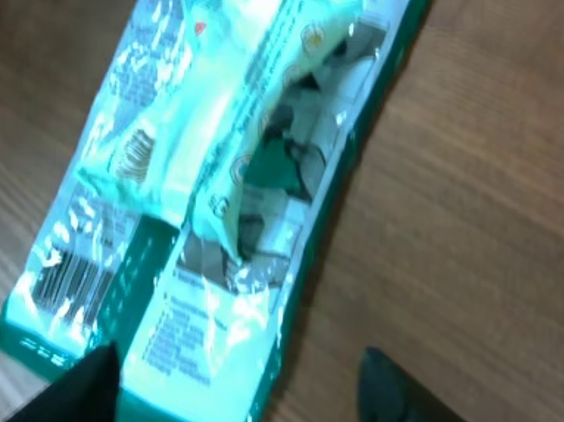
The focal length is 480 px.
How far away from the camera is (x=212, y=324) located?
208 millimetres

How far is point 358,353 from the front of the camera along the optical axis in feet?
0.672

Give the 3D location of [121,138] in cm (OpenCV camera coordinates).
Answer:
(-6.6, -3.0, 19.0)

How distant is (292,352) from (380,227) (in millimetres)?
66

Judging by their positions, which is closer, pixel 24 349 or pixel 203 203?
pixel 203 203

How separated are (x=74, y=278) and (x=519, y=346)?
0.192 m

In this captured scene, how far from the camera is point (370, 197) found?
212mm

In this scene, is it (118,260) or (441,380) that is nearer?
(441,380)

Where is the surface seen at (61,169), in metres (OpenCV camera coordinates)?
(-0.120, -0.022, 0.248)

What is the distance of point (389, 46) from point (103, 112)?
0.138 meters

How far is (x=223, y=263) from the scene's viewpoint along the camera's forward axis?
0.209 metres

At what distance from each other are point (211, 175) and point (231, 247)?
1.32 inches

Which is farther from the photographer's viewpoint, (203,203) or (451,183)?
(451,183)

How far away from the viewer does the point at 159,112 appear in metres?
0.182

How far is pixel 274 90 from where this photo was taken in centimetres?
17.9

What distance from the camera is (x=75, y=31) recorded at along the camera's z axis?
25.8 centimetres

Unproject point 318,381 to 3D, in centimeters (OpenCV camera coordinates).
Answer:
(1.5, 7.2, 20.7)

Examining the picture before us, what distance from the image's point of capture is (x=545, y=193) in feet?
0.650

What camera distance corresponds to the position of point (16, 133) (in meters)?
0.258

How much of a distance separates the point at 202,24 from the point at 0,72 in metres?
0.160
